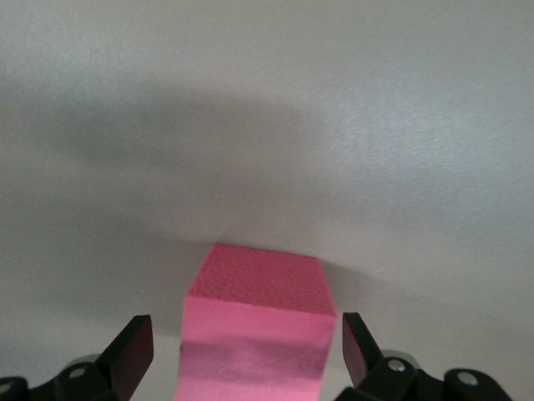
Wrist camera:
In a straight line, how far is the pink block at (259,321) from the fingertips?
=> About 4.1 cm.
